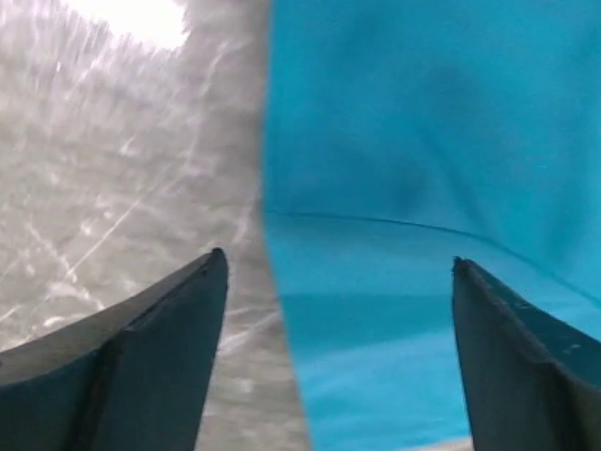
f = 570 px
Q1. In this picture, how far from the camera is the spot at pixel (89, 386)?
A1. The camera is separated from the spot at pixel (89, 386) by 0.081 metres.

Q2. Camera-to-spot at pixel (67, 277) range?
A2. The distance between the lens and the spot at pixel (67, 277) is 0.210 metres.

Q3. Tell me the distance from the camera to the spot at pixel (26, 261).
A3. The distance between the lens and the spot at pixel (26, 261) is 0.205 metres.

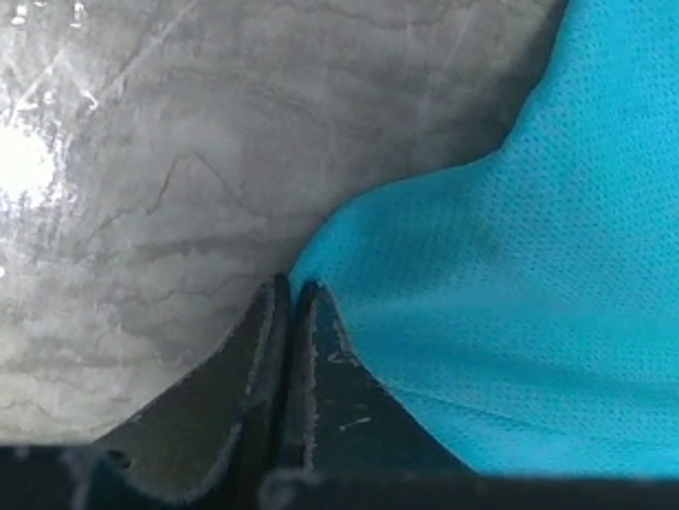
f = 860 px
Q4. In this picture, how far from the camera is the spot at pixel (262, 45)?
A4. The camera is separated from the spot at pixel (262, 45) by 0.132 metres.

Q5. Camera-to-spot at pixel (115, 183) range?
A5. The distance between the lens and the spot at pixel (115, 183) is 0.139 metres.

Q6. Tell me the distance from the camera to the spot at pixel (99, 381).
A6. The distance between the lens and the spot at pixel (99, 381) is 0.155 metres.

